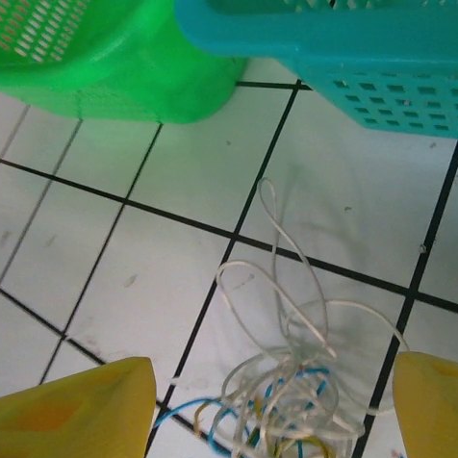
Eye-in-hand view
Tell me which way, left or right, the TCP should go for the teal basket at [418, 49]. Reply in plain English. The side of the gripper that the teal basket at [418, 49] is on is the right.
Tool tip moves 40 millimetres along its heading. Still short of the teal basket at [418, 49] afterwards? No.
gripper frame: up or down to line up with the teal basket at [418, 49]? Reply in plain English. In the tool frame, pointing straight at the teal basket at [418, 49] requires the gripper to move up.
